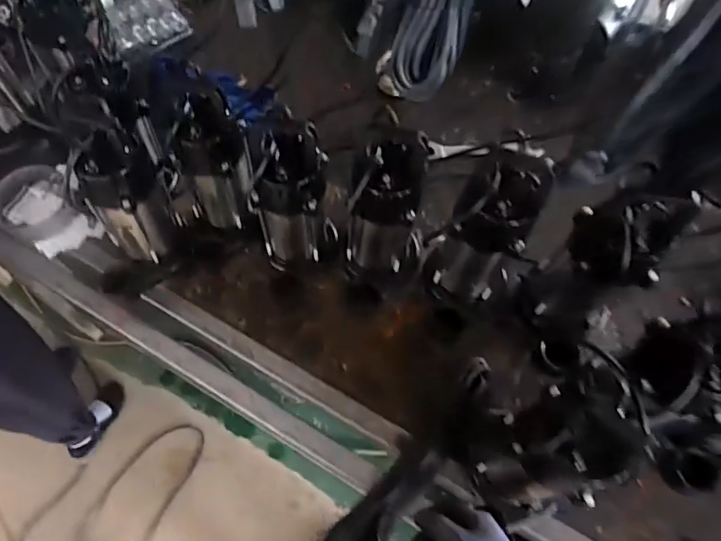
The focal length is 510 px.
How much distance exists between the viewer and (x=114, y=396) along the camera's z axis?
4.718 ft

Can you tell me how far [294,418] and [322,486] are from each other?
0.756 metres

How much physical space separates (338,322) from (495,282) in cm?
24.6

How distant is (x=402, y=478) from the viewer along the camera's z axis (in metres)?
0.681

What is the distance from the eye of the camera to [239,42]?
1014 mm

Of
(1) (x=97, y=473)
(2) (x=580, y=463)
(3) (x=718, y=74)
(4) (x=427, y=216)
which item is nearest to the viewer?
(3) (x=718, y=74)

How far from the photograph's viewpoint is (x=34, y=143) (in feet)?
2.922

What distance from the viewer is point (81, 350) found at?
1470 millimetres

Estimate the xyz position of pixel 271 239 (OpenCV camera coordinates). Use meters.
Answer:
(-0.136, -0.046, 0.760)

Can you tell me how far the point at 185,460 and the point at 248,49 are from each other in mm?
1089

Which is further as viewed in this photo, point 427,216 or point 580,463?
point 427,216

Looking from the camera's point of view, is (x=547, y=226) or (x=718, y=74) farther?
(x=547, y=226)

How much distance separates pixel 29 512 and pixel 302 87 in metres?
1.327

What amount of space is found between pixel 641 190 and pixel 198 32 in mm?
881

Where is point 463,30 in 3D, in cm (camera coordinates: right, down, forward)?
(9.0, -21.7, 49.1)

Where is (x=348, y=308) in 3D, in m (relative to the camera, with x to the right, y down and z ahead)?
(-0.022, 0.061, 0.807)

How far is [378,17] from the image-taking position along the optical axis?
43.2 cm

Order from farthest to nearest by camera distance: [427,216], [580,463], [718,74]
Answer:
1. [427,216]
2. [580,463]
3. [718,74]

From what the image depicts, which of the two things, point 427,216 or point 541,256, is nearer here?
point 541,256

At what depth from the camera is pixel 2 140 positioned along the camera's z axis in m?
0.845

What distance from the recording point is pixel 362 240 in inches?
29.03

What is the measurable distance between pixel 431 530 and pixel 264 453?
969mm

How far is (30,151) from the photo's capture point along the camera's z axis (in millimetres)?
888
